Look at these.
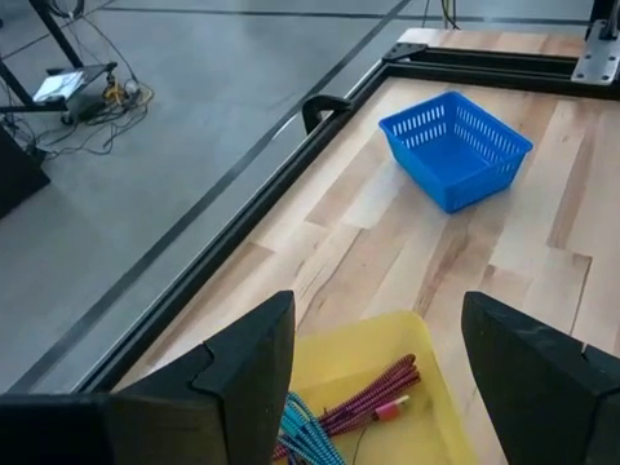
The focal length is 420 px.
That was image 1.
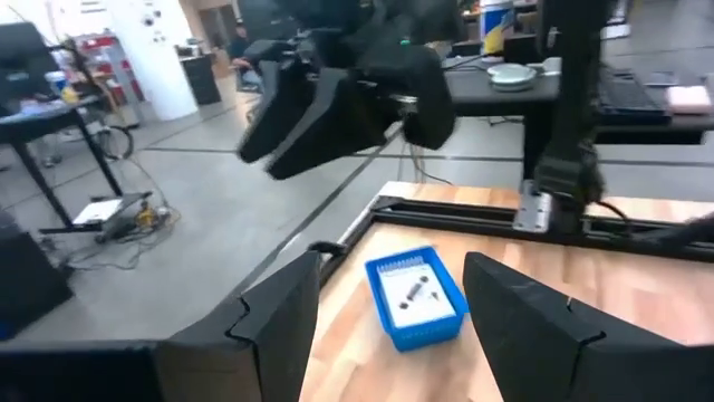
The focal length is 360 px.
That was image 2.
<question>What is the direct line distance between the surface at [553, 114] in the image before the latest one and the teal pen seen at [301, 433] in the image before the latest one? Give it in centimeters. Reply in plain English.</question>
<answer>distance from the surface at [553, 114] in the image before the latest one to the teal pen seen at [301, 433] in the image before the latest one is roughly 50.4 centimeters</answer>
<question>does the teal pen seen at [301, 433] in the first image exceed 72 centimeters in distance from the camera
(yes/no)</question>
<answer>No.</answer>
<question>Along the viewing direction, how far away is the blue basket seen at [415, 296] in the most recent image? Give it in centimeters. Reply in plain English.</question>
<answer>The blue basket seen at [415, 296] in the most recent image sits 52.3 centimeters from the camera.</answer>
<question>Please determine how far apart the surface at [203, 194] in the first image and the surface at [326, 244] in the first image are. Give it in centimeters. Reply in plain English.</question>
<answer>The vector from the surface at [203, 194] in the first image to the surface at [326, 244] in the first image has a length of 167.8 centimeters.</answer>
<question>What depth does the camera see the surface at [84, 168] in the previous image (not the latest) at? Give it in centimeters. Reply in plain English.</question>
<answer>In camera coordinates, the surface at [84, 168] in the previous image (not the latest) has a depth of 248.8 centimeters.</answer>
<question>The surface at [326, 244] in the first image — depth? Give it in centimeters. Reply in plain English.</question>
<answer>Looking through the camera, the surface at [326, 244] in the first image is about 47.9 centimeters away.</answer>
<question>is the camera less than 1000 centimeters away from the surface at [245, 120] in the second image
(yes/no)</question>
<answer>Yes.</answer>
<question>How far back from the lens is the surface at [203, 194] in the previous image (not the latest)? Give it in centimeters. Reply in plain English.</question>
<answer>The estimated depth of the surface at [203, 194] in the previous image (not the latest) from the camera is 205.9 centimeters.</answer>
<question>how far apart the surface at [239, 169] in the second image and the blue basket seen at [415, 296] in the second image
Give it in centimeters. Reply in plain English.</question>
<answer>The vector from the surface at [239, 169] in the second image to the blue basket seen at [415, 296] in the second image has a length of 350.5 centimeters.</answer>
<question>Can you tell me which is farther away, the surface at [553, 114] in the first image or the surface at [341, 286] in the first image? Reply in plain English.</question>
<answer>Depth comparison of the surface at [553, 114] in the first image and the surface at [341, 286] in the first image: the farther is the surface at [553, 114] in the first image.</answer>
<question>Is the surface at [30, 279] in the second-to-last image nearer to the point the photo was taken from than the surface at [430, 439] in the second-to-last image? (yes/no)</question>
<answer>No.</answer>
